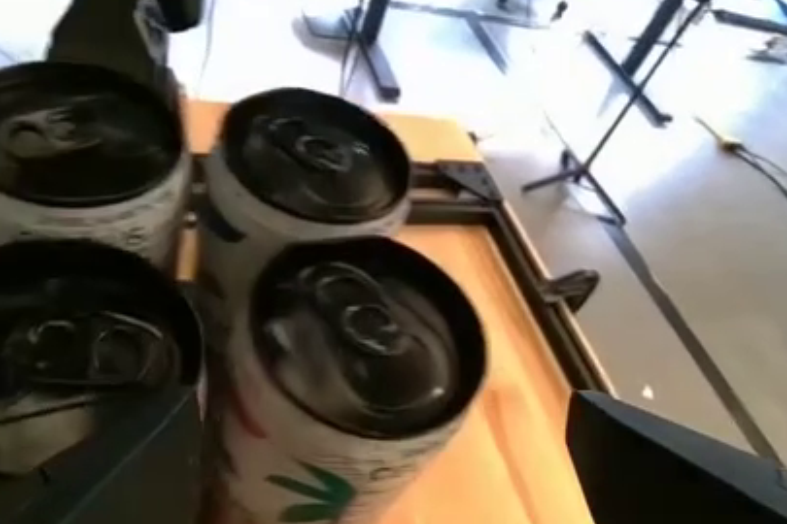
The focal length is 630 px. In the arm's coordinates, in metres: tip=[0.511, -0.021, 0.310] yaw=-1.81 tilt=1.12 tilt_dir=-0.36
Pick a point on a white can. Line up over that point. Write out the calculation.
White can: at (358, 393)
Going straight down, the gripper lands at: (367, 470)
Error right in the picture ≈ -0.003 m
Error up in the picture ≈ 0.014 m
Picture right, in the arm's axes = (cos(yaw), sin(yaw)) = (cos(-1.81), sin(-1.81)) = (-0.237, -0.972)
Picture up, in the arm's axes = (-sin(yaw), cos(yaw)) = (0.972, -0.237)
Move = error right × picture right + error up × picture up = -0.003 × (-0.237, -0.972) + 0.014 × (0.972, -0.237) = (0.014, 0.000) m
Goal = tip + move = (0.511, -0.021) + (0.014, 0.000) = (0.525, -0.021) m
Length of the move = √(0.014² + 0.000²) = 0.014 m
Lined up to begin with (within 0.02 m)? 0.014 < 0.02, so yes
